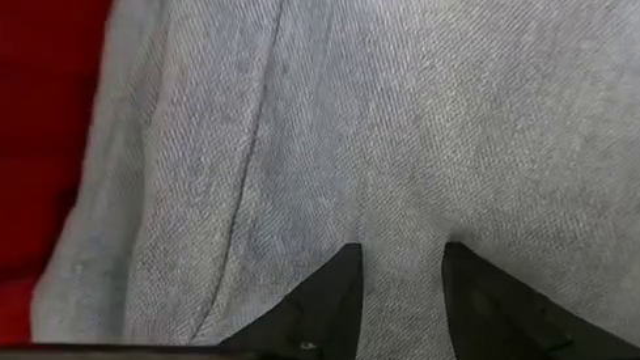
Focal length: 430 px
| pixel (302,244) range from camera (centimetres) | 11 |
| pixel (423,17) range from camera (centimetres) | 10 |
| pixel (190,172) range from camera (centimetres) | 11 |
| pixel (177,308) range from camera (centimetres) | 11 |
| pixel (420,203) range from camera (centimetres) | 11 |
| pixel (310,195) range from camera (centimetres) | 11 |
